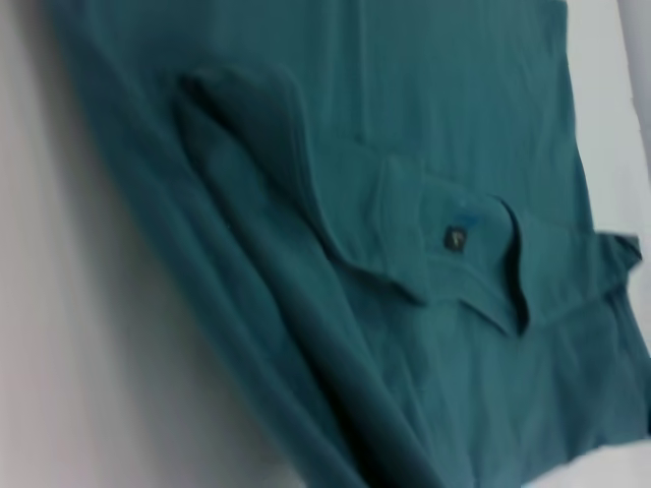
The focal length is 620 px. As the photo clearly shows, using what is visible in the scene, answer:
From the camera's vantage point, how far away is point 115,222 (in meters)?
0.205

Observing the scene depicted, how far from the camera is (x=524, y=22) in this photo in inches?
20.99

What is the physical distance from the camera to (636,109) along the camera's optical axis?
0.854 m

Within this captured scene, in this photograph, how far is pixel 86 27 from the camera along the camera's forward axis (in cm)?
20.7

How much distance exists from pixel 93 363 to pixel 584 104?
0.610m

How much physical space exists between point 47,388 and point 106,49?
112mm

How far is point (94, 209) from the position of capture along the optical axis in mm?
200

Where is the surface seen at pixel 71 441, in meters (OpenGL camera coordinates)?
(-0.072, -0.056, -0.181)

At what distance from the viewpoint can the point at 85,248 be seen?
195 millimetres

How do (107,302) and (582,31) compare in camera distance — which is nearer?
(107,302)

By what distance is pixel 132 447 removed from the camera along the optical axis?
195 mm

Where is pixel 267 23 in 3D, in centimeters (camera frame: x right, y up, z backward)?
(-2.4, 10.3, -28.5)

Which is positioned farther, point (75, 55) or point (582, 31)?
point (582, 31)

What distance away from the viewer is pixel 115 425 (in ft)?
0.630

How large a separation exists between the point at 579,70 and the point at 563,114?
0.121m

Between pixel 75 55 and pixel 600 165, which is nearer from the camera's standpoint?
pixel 75 55

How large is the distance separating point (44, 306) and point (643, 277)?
69.5 cm

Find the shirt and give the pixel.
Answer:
(407, 153)
